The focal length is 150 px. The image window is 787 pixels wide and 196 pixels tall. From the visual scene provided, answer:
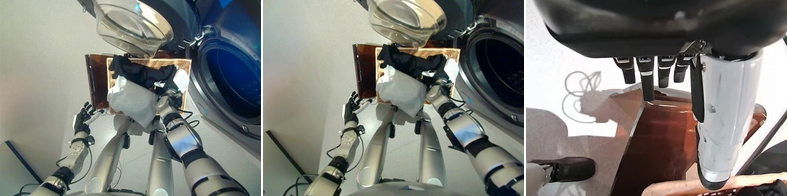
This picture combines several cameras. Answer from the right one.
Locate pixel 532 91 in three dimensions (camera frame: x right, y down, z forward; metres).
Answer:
(-0.350, -0.017, 0.422)

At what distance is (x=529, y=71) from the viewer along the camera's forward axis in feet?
1.40

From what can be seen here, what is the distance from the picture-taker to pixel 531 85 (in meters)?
0.42

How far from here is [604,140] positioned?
0.47 m

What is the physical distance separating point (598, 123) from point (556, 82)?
0.17 m

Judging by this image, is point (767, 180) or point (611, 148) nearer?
point (767, 180)

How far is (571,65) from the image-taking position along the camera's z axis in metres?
0.47

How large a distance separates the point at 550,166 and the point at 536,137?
0.328 feet

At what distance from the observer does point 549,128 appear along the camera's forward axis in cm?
42.4

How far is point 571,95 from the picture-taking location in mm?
458

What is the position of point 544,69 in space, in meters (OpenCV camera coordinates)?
(-0.330, -0.085, 0.442)

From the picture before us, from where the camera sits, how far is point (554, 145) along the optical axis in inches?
16.62

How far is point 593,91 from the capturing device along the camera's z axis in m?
0.48

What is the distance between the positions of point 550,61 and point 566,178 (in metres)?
0.34

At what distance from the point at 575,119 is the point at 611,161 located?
6.68 inches

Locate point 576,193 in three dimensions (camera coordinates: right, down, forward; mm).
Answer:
(-225, 268, 426)

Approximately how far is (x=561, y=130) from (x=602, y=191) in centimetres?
21.8

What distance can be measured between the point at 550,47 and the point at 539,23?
8.0 cm

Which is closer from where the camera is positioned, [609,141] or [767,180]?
[767,180]

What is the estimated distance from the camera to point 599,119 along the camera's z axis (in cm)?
47.7

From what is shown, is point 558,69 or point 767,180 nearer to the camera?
point 767,180
